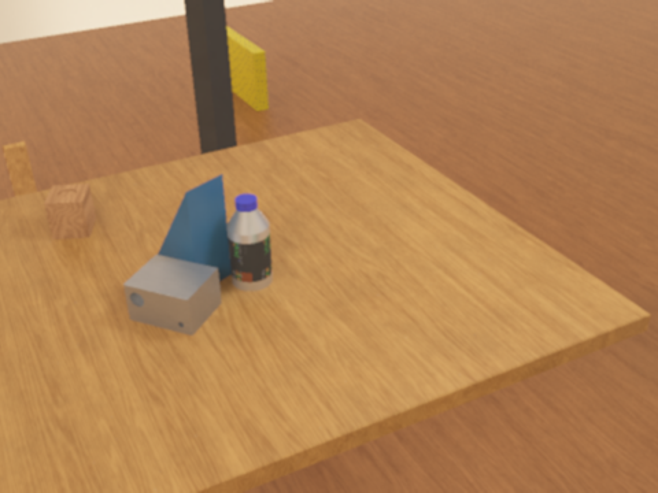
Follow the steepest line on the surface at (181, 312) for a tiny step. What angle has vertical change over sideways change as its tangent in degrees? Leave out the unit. 90
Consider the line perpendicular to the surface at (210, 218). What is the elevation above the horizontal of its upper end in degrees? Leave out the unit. 0
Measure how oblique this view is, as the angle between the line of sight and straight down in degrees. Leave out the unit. 58
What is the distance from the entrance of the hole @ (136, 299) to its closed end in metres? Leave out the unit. 0.012
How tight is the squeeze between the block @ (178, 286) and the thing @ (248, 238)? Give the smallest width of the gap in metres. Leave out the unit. 0.039
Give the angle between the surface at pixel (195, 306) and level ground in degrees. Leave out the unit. 90
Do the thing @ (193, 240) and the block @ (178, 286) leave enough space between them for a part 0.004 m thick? Yes.
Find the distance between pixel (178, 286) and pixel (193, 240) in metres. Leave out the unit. 0.074
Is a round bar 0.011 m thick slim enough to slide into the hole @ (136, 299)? Yes.
